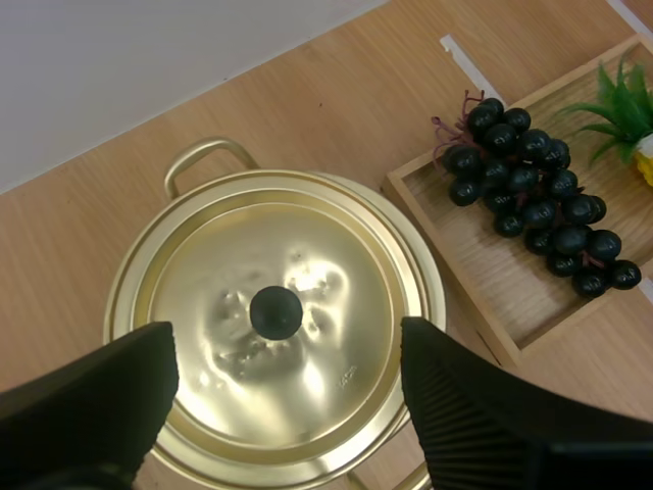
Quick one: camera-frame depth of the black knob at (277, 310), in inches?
That's 7.4 inches.
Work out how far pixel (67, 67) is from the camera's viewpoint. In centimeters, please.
24.3 centimeters.
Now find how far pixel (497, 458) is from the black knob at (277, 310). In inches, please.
It comes to 5.4 inches.
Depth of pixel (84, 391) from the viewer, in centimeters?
Roughly 7.7 centimeters from the viewpoint.
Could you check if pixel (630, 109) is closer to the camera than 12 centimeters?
no
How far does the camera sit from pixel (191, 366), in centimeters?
20.6 centimeters from the camera.
